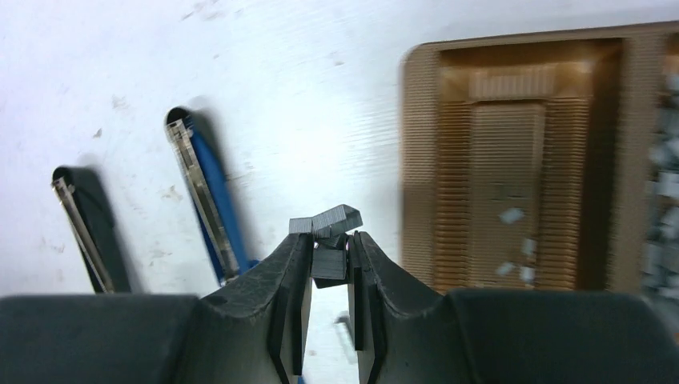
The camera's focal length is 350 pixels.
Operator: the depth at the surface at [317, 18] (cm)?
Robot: about 25.9 centimeters
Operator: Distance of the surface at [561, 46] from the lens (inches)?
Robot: about 7.6 inches
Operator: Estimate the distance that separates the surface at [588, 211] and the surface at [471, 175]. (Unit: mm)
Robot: about 74 millimeters
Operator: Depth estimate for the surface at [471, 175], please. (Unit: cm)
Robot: about 24.5 centimeters
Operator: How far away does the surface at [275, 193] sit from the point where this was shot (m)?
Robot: about 0.287 meters
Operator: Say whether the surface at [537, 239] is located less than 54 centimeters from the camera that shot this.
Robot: yes
